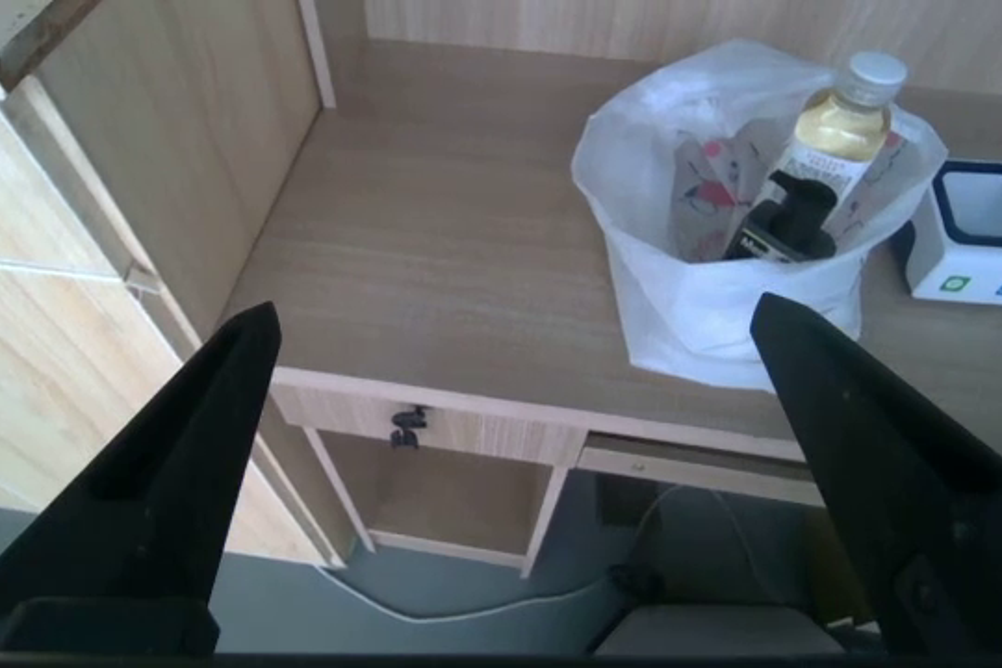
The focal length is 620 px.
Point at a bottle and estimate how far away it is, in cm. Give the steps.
Pixel: (841, 128)
Endpoints: (809, 102), (884, 144)
Span in pixels = sqrt((884 - 809)**2 + (144 - 102)**2) = 86 px
Real span ~ 5.9 cm
Depth = focal length * real span / span in pixels = 620 * 5.9 / 86 = 42.5 cm
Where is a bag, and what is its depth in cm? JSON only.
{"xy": [685, 138], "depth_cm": 61.4}
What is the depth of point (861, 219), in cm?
46.6
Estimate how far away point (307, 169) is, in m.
0.61
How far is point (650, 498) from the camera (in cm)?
115.1
